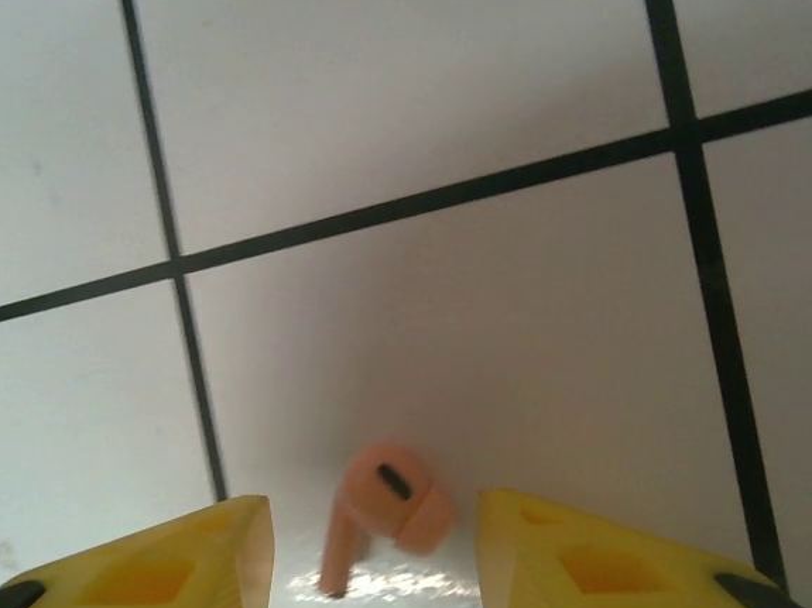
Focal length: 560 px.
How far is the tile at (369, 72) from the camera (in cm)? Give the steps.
Real size ≈ 9.6 cm
Opposite edges: (158, 113), (646, 20)
Size in the image = √((646 − 158)² + (113 − 20)²) = 497 px
Distance from the camera = focal length × real size ÷ size in the image = 560 × 9.6 ÷ 497 = 10.8 cm
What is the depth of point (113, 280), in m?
0.129
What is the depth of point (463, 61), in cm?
9.8
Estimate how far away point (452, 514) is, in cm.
10.3
